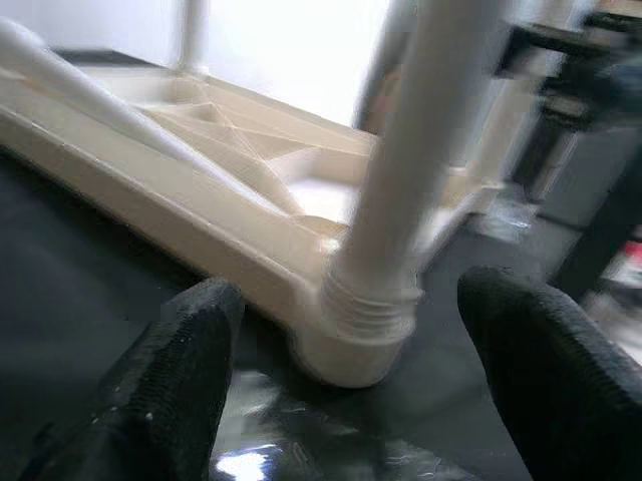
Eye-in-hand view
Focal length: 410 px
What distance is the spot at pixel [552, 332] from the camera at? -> Estimated at 6.7 centimeters.
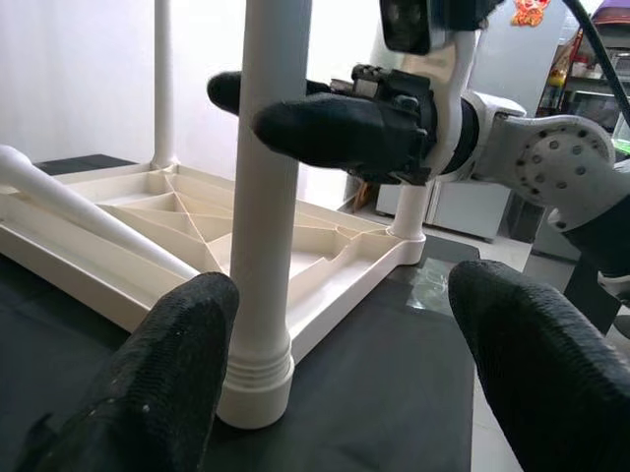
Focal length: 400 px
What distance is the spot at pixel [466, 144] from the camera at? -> Estimated at 24.7 centimeters.
